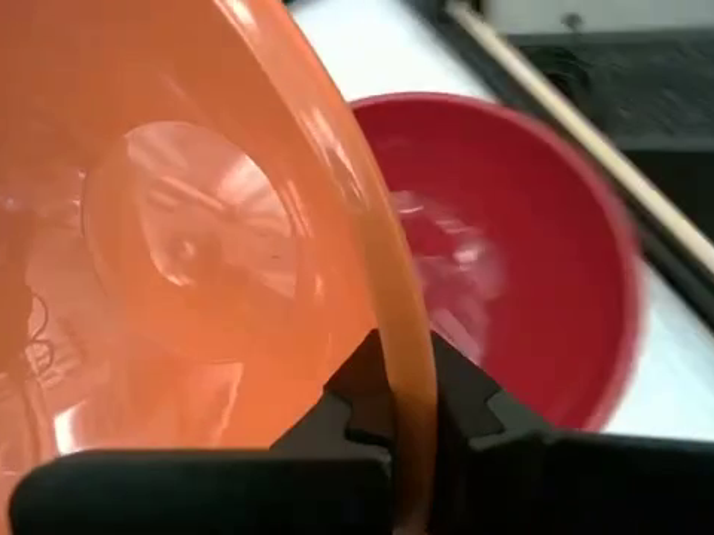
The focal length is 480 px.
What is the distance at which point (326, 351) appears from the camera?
0.125 m

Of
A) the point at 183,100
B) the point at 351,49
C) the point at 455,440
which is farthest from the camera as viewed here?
the point at 351,49

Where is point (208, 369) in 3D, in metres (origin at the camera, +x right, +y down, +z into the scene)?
(-0.046, 0.032, 0.147)

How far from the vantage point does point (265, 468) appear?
0.111 feet

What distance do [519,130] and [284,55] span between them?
0.265 metres

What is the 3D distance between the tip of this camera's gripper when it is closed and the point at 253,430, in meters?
0.053

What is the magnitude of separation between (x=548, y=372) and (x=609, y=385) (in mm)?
49

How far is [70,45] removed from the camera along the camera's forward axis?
0.127m

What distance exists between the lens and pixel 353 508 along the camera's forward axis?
3.5 cm

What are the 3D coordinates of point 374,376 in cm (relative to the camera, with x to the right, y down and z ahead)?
(0.3, 1.8, 7.9)

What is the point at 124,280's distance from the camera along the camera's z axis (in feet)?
0.501

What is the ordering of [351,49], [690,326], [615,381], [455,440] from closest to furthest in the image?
[455,440] → [615,381] → [690,326] → [351,49]

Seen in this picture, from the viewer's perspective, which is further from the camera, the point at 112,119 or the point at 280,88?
the point at 112,119

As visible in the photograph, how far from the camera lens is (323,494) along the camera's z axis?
34 millimetres

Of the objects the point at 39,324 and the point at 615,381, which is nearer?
the point at 39,324

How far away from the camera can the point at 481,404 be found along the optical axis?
69 mm

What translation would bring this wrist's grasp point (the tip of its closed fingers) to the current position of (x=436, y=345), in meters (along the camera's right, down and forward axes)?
(0.008, -0.004, -0.016)

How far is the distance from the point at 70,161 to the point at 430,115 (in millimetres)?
242

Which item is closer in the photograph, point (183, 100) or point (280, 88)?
point (280, 88)

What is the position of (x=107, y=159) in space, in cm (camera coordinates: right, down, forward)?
(-7.7, -3.4, 14.6)

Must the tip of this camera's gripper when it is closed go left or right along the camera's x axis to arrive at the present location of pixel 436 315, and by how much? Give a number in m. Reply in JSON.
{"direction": "right", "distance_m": 0.048}

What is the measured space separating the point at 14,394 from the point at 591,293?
28.6 cm

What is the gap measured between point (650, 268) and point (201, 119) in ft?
1.169

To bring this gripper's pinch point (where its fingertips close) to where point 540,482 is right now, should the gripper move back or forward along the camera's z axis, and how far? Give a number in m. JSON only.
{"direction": "back", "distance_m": 0.067}

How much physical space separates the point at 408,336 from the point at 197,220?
93 mm

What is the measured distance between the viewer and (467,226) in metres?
0.351

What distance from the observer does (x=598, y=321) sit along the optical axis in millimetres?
280
